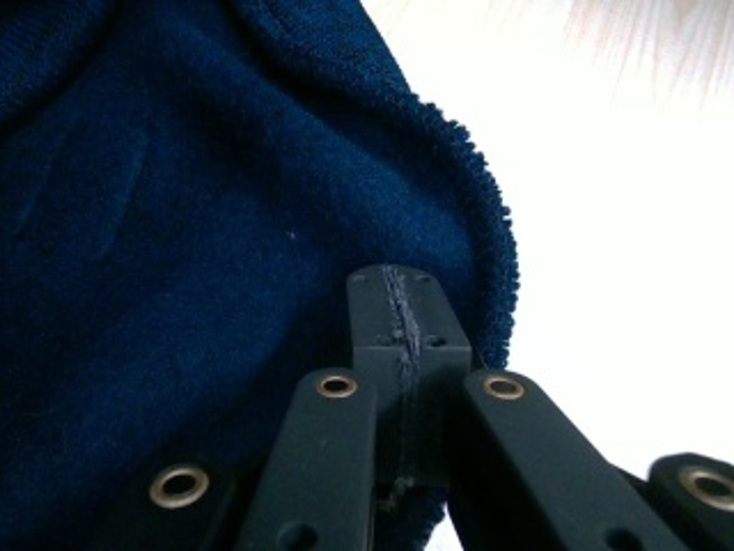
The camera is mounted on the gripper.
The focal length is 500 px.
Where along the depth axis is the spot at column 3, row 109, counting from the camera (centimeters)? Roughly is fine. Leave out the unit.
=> 9
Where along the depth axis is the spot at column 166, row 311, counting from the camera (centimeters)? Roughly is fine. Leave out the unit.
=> 9
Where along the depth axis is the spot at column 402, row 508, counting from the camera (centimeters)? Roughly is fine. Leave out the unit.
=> 8
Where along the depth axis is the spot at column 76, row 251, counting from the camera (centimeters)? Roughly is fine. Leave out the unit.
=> 9
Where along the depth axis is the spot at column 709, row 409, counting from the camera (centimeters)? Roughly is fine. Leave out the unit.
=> 13
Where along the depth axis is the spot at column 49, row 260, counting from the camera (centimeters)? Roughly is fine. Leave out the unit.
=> 9
